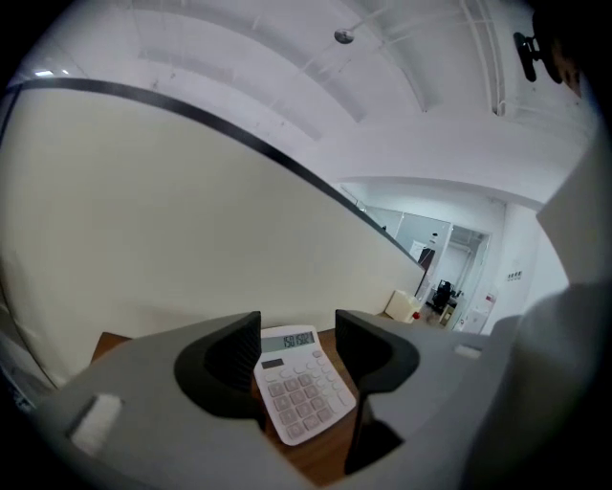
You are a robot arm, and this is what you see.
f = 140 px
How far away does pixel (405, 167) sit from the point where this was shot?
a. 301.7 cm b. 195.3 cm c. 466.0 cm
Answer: b
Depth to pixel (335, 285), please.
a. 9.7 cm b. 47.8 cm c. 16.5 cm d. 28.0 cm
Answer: d
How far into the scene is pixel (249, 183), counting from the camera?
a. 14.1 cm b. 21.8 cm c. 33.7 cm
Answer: a
